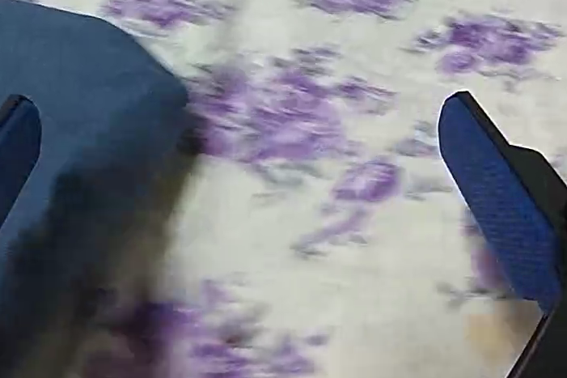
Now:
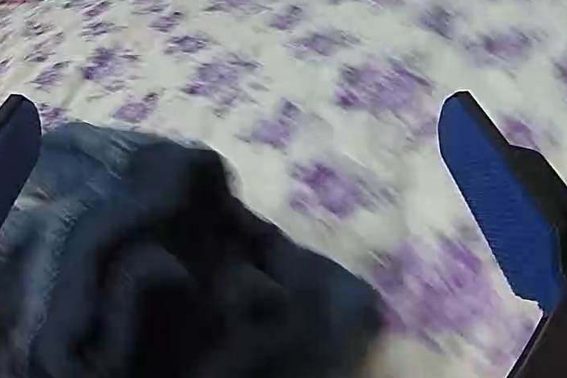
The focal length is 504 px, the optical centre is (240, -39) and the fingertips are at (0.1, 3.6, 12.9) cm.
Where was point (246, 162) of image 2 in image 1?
out of view
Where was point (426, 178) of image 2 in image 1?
[260, 3]
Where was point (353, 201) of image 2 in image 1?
[174, 11]
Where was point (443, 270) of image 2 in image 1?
[276, 93]
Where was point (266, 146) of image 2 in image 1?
out of view
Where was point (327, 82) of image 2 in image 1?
out of view
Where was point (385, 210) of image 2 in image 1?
[210, 24]
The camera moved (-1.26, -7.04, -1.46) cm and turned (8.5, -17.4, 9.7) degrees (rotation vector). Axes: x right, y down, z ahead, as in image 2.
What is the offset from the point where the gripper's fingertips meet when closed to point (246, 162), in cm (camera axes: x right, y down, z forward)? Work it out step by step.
Same point in image 1: out of view, so can't triangulate
Depth by eye ~ 31.1 cm
Right of the camera ~ 0.4 cm
Down from the camera ~ 13.1 cm
From the fingertips = (right, down, depth) - fingertips = (0.4, 13.1, 31.1) - (0.1, 3.6, 12.9) = (0.3, 9.5, 18.2) cm
Would closing now pinch that exact spot? no
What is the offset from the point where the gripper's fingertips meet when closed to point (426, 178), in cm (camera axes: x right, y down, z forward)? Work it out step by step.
Same point in image 1: (260, 3)
Lens distortion: too large to triangulate
Depth by eye ~ 24.3 cm
Right of the camera ~ 10.1 cm
Down from the camera ~ 11.8 cm
From the fingertips = (right, down, depth) - fingertips = (10.1, 11.8, 24.3) - (0.1, 3.6, 12.9) = (10.0, 8.2, 11.4) cm
Would closing now pinch that exact spot? no
